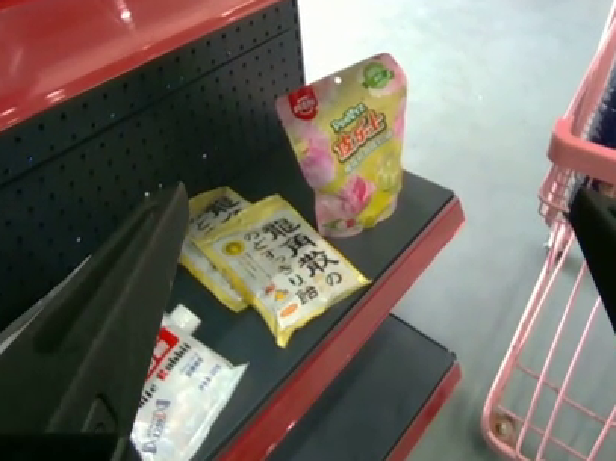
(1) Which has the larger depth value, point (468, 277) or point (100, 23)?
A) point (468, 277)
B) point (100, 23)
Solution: A)
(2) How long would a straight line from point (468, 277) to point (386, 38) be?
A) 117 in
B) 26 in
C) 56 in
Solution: C)
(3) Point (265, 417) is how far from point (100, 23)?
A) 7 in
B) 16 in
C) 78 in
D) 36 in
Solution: B)
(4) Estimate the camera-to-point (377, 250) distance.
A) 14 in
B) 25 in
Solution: B)
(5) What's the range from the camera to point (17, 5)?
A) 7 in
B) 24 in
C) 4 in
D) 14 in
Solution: A)
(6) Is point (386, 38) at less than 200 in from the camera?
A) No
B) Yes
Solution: B)
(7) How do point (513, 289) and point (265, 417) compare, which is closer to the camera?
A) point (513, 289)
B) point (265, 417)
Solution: B)
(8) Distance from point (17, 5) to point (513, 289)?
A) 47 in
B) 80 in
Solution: A)
